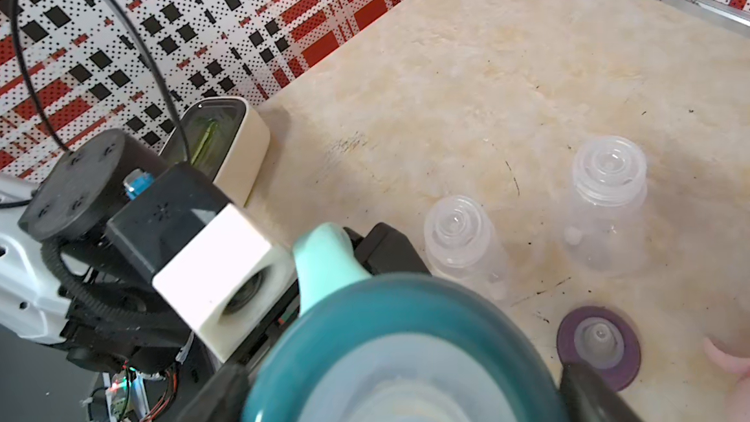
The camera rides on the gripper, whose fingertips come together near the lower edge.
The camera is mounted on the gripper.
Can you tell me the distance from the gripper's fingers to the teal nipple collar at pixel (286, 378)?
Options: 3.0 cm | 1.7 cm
3.0 cm
